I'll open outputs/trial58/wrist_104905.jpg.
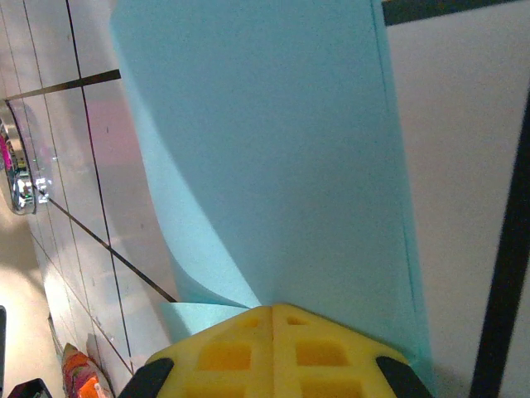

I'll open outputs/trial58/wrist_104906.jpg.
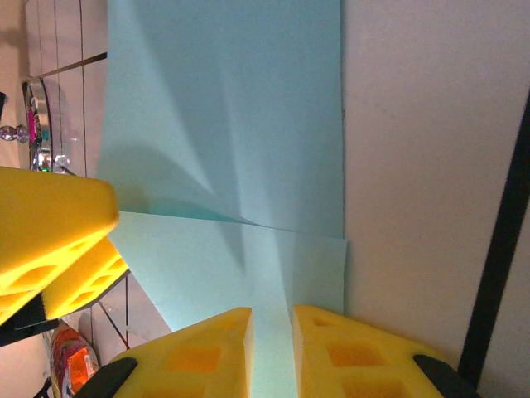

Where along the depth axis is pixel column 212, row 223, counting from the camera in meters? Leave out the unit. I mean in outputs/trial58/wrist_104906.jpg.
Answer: 0.12
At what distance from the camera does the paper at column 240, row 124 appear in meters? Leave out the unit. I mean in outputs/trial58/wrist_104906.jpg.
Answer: 0.11
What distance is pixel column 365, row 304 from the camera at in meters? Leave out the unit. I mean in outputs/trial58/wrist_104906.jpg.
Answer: 0.08
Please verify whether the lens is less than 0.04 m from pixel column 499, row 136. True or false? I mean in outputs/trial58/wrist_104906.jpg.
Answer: false
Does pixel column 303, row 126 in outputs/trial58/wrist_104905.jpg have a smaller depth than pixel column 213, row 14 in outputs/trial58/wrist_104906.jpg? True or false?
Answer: true
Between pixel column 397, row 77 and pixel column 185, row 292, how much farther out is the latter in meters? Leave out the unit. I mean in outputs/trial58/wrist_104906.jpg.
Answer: 0.05
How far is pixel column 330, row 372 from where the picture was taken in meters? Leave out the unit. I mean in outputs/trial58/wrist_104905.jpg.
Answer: 0.06
